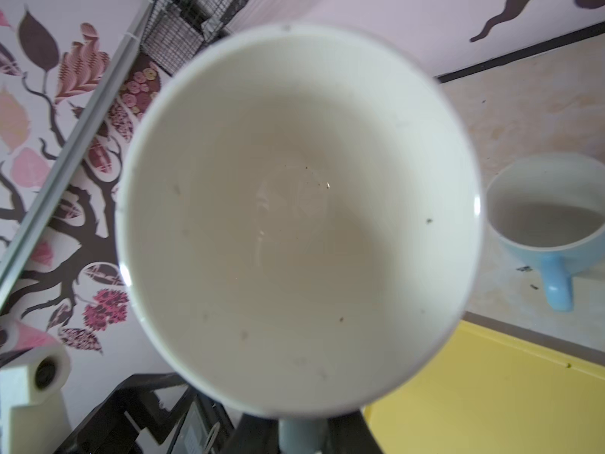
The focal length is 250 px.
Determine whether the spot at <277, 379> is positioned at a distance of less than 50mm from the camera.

Nope.

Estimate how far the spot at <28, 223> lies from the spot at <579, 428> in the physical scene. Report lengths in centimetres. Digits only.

78.7

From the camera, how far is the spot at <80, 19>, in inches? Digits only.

18.3

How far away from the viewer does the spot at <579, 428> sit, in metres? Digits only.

0.219

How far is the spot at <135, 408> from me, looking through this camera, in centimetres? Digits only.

25.2

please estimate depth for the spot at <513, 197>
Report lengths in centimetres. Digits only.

24.0

